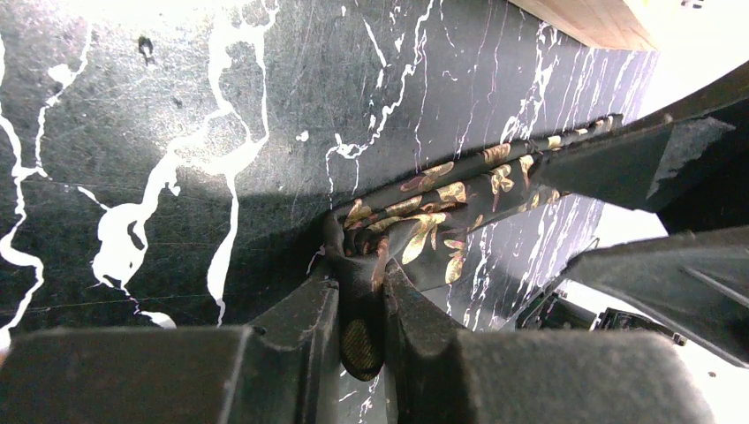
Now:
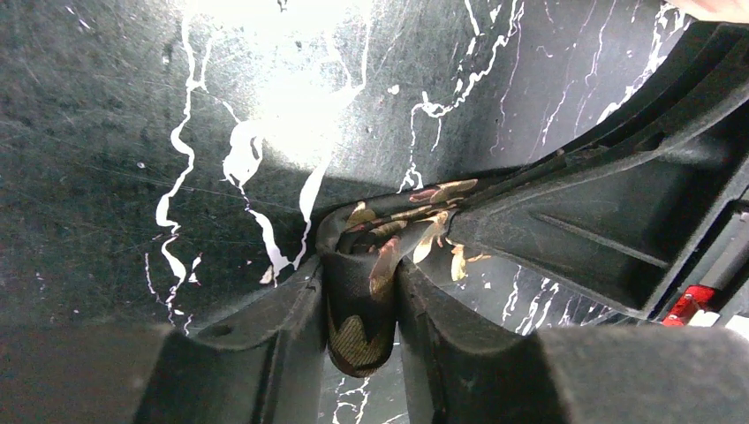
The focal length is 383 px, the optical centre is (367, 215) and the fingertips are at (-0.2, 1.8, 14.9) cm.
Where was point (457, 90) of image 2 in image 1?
[371, 126]
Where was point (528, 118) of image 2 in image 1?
[442, 143]
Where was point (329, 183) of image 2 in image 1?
[241, 255]
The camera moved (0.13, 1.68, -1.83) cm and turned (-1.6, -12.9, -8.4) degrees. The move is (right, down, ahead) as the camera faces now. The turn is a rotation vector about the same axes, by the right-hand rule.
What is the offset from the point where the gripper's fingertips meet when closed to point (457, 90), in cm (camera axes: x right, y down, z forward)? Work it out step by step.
In image 1: (371, 126)
Lens distortion: small
Corrected for the turn = (371, 126) rotated by (1.6, 12.9, 8.4) degrees = (473, 120)
Parallax in y = 120 - 90 = 30 px
Pixels from centre = 120 - 215 = -95 px
Depth = (focal length * move down - pixels from centre * move ahead) / parallax = (383 * 1.68 - (-95) * (-1.83)) / 30 = (643.44 - 173.85) / 30 = 469.59 / 30 = 15.7 cm
Right of the camera = (x - centre x) * depth / focal length = (457 - 367) * 15.7 / 383 = 3.7 cm
Down from the camera = (y - centre y) * depth / focal length = (90 - 215) * 15.7 / 383 = -5.1 cm
From the fingertips = (right, down, depth) - fingertips = (3.7, -5.1, 15.7) - (-0.2, 1.8, 14.9) = (3.9, -6.9, 0.8) cm
Is that point where the fingertips would close? no
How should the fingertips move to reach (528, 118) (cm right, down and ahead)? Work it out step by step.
In image 1: (442, 143)
Lens distortion: small
Corrected for the turn = (442, 143) rotated by (1.6, 12.9, 8.4) degrees = (550, 145)
Parallax in y = 145 - 118 = 27 px
Pixels from centre = 145 - 215 = -70 px
Depth = (focal length * move down - pixels from centre * move ahead) / parallax = (383 * 1.68 - (-70) * (-1.83)) / 27 = (643.44 - 128.1) / 27 = 515.34 / 27 = 19.1 cm
Right of the camera = (x - centre x) * depth / focal length = (528 - 367) * 19.1 / 383 = 8.0 cm
Down from the camera = (y - centre y) * depth / focal length = (118 - 215) * 19.1 / 383 = -4.8 cm
From the fingertips = (right, down, depth) - fingertips = (8.0, -4.8, 19.1) - (-0.2, 1.8, 14.9) = (8.2, -6.6, 4.2) cm
Is that point where the fingertips would close? no
